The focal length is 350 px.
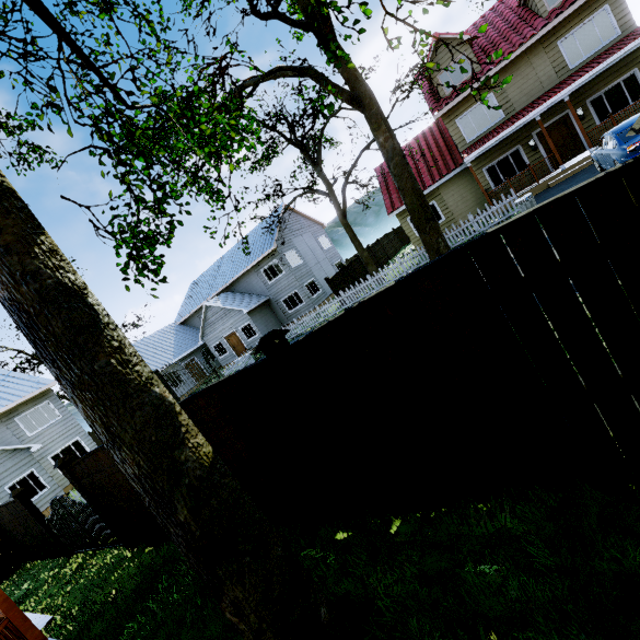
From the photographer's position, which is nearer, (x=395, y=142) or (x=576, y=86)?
(x=395, y=142)

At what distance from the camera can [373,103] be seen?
14.0 m

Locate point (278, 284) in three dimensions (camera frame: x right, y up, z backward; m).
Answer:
(-3.53, 2.91, -29.61)

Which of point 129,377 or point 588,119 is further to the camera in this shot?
point 588,119

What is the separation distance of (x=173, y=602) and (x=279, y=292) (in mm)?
25732

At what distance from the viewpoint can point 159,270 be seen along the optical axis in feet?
26.3

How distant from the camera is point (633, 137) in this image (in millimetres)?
11131

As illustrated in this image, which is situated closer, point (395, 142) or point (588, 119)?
point (395, 142)

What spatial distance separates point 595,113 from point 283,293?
2198 cm

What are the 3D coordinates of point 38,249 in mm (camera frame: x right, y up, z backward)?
(-1787, 441, -2226)

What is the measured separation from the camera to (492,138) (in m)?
17.4

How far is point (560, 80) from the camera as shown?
17.2 metres

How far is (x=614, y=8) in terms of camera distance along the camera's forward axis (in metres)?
15.7

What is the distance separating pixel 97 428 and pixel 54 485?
2223 cm

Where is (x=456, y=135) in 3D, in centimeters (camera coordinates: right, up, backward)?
(753, 1017, -1965)

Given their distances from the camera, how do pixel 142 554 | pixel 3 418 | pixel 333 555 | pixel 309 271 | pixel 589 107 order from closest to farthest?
pixel 333 555 < pixel 142 554 < pixel 589 107 < pixel 3 418 < pixel 309 271

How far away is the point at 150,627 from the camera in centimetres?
471

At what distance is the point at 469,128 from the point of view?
19.3 metres

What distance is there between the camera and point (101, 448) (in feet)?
20.6

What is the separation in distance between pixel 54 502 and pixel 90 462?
3495 mm

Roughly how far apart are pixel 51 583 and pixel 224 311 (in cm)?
2191

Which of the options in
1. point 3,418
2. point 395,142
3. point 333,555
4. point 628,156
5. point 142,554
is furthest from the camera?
point 3,418

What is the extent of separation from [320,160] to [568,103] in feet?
41.4
